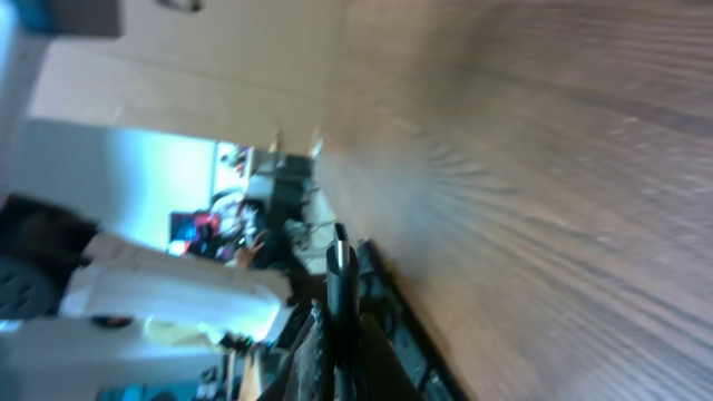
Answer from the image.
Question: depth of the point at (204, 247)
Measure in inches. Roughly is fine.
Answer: 101

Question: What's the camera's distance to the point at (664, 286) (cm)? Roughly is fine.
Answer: 21

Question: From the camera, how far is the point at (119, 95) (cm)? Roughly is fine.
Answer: 76

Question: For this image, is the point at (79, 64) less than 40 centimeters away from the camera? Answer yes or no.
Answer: no

